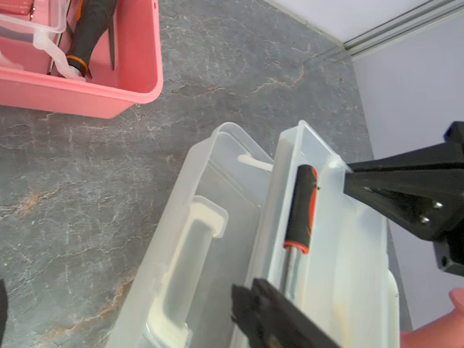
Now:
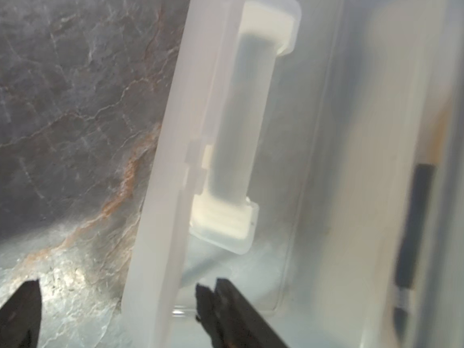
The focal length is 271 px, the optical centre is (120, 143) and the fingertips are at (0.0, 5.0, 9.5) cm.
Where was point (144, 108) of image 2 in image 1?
[135, 254]
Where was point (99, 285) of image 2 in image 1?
out of view
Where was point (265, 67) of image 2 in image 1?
[205, 242]
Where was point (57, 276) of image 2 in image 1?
out of view
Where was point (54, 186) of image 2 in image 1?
[78, 288]
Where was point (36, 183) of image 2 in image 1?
[69, 283]
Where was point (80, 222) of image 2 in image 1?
[85, 316]
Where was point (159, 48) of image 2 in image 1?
[149, 222]
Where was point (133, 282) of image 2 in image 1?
out of view
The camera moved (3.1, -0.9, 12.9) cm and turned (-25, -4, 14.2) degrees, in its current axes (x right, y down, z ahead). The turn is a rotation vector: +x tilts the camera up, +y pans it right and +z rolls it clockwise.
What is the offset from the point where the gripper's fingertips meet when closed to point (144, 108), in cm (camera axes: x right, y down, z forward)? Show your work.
Match in image 1: (135, 254)
Lens distortion: small
Without the rotation = (135, 254) rotated by (25, 4, -14.2) degrees = (163, 123)
Disparity in x = 163 - 144 = 19 px
Pixels from centre = 163 - 120 = 43 px
Depth = (focal length * move right - pixels from centre * move ahead) / disparity = (271 * 3.1 - 43 * 12.9) / 19 = (840.1 - 554.7) / 19 = 285.4 / 19 = 15.0 cm
Right of the camera = (x - centre x) * depth / focal length = (144 - 120) * 15.0 / 271 = 1.3 cm
Down from the camera = (y - centre y) * depth / focal length = (108 - 143) * 15.0 / 271 = -1.9 cm
Offset = (right, down, depth) - fingertips = (1.3, -1.9, 15.0) - (0.0, 5.0, 9.5) = (1.3, -6.9, 5.5) cm
Between the fingers? no
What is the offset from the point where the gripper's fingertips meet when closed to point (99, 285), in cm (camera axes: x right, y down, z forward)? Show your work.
Match in image 1: out of view, so can't triangulate
Depth ~ 14.8 cm
Right of the camera ~ -1.2 cm
Down from the camera ~ 7.3 cm
Offset = (right, down, depth) - fingertips = (-1.2, 7.3, 14.8) - (0.0, 5.0, 9.5) = (-1.2, 2.3, 5.3) cm
Between the fingers? no
